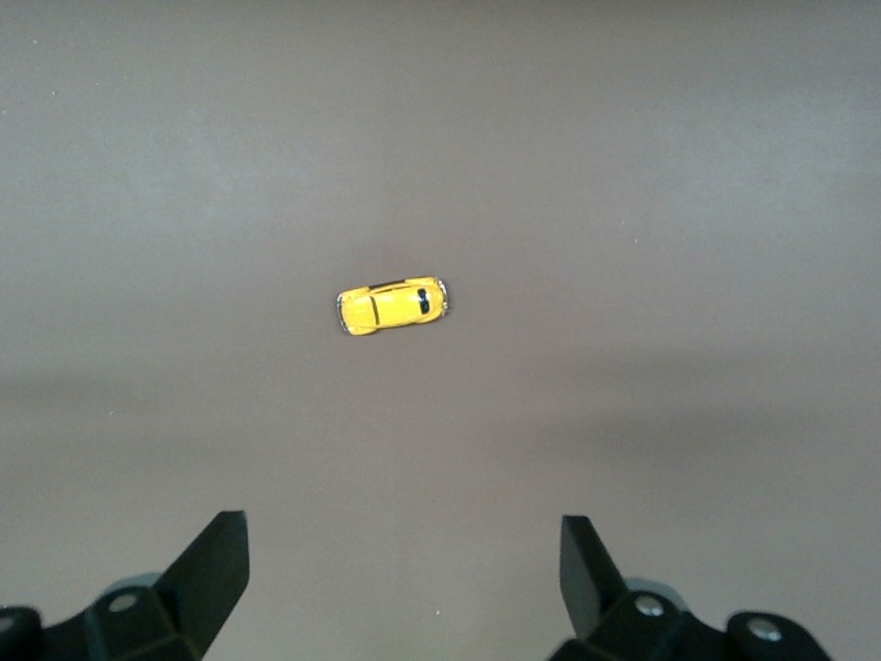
Is the yellow beetle car @ (x=375, y=309) at a distance of less than 8 inches from the tips of the gripper fingers? Reply YES or NO. Answer: NO
